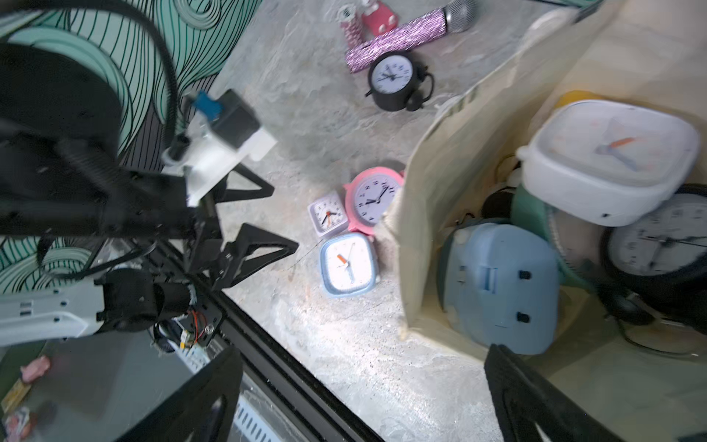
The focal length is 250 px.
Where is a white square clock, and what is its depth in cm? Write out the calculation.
Position in the image: (612, 161)
Edge pixels: (589, 221), (621, 103)
Size in pixels = √((621 − 589)² + (221 − 103)²) = 122 px
Real size ≈ 10.2 cm
Depth = focal length × real size / size in pixels = 250 × 10.2 / 122 = 20.9 cm
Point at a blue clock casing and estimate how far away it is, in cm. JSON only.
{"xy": [497, 283], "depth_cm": 18.6}
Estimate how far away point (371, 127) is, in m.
0.467
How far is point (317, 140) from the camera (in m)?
0.493
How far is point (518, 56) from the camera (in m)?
0.175
